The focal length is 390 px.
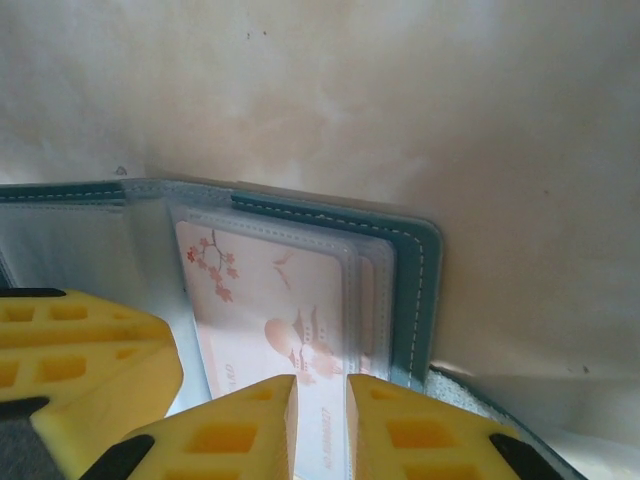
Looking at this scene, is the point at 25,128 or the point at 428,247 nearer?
the point at 428,247

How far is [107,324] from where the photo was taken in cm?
11.1

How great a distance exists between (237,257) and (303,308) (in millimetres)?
23

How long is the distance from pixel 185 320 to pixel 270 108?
0.263 feet

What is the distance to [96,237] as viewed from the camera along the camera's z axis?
12.1 cm

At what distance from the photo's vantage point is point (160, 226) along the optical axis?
12.2 centimetres

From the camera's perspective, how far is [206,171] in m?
0.11

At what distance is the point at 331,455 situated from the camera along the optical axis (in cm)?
12.0

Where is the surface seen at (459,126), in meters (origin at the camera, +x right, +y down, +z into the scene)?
(0.027, -0.023, 0.075)

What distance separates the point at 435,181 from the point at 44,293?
0.12 m

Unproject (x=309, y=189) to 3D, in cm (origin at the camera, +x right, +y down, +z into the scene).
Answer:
(-0.3, -1.4, 9.9)

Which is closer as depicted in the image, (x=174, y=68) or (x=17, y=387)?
(x=17, y=387)

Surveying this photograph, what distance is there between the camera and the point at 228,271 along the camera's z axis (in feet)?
0.36

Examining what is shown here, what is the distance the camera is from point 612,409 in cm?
8.3

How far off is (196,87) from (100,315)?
7.0 centimetres

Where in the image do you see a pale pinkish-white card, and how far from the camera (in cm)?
(268, 290), 10.3 cm

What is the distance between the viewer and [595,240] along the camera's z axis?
0.07 metres

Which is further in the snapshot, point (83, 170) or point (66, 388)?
point (83, 170)
